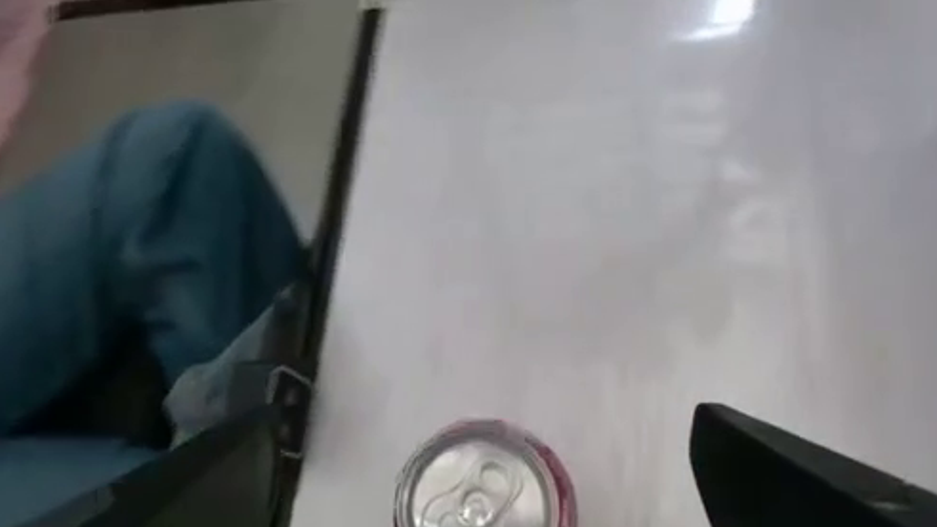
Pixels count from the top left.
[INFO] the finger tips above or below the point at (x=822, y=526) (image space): above
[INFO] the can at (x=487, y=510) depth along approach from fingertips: 3.2in
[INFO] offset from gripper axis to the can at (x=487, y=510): right: 0.4in; down: 3.0in
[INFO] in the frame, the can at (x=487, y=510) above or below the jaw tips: below
